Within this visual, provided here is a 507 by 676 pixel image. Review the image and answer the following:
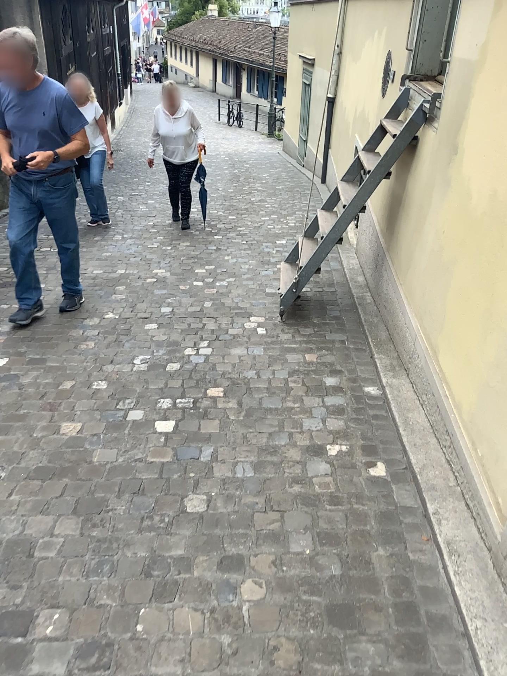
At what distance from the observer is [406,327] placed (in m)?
3.04

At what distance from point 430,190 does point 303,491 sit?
1612 mm

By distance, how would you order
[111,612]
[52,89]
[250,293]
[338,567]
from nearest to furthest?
[111,612] → [338,567] → [52,89] → [250,293]

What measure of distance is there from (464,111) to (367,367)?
4.54 ft

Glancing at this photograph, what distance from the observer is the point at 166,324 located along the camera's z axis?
145 inches

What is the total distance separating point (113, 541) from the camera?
1.88m

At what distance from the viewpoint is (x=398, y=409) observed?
105 inches

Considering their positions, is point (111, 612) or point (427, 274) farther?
point (427, 274)

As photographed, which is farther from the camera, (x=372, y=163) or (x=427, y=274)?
(x=372, y=163)

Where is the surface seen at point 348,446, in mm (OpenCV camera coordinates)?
(413, 497, 2428)

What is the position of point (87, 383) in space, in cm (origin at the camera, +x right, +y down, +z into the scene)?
(-86, 27, 293)

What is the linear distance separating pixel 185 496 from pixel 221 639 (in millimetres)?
623

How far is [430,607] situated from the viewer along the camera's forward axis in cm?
165

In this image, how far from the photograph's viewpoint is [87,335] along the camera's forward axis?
3508mm

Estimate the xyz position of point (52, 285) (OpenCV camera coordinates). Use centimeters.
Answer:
(-150, -34, 425)

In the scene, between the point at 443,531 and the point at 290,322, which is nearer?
the point at 443,531

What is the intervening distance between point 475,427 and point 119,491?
133cm

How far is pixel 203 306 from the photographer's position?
13.1 ft

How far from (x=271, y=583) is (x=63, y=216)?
8.90 feet

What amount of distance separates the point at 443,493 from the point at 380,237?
7.63 ft

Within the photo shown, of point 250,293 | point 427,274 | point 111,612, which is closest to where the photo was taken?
point 111,612

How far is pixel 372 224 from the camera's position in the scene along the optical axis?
4164 millimetres

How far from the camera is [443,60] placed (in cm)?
275
